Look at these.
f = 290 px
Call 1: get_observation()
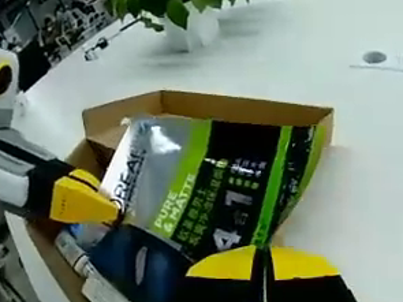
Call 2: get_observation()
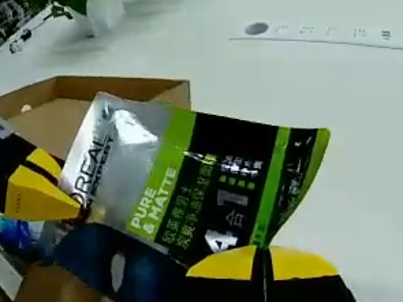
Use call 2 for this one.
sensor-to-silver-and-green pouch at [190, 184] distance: 153mm
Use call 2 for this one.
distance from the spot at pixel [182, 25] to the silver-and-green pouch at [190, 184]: 479mm
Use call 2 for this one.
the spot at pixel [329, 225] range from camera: 216mm
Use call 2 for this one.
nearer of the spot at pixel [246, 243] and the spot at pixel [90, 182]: The spot at pixel [246, 243]
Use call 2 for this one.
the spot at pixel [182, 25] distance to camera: 547mm
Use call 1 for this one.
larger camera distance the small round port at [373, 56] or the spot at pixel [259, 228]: The small round port at [373, 56]
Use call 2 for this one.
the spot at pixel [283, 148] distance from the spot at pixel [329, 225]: 123mm
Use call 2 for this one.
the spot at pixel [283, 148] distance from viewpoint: 133mm
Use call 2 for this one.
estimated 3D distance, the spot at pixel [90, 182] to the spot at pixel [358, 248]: 200mm
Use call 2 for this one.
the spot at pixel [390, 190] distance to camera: 210mm
